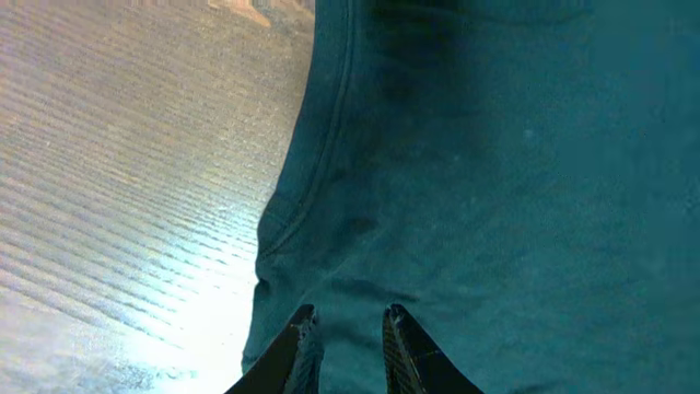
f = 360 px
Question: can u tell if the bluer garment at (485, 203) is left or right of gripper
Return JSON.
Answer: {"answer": "right"}

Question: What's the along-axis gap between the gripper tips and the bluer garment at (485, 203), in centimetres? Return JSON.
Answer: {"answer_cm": 11.7}

